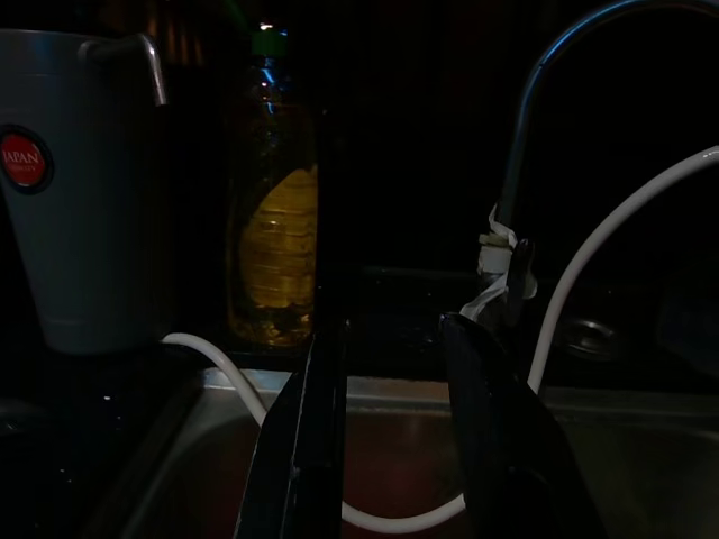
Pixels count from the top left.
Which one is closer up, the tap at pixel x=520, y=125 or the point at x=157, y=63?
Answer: the point at x=157, y=63
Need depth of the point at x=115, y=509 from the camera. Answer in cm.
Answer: ~25.6 cm
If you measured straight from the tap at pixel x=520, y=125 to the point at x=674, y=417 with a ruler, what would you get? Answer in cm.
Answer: ~27.9 cm
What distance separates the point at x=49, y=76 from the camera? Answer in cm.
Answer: ~29.7 cm
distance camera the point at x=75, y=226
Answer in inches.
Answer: ~12.9 in
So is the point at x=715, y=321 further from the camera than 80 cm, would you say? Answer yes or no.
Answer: no
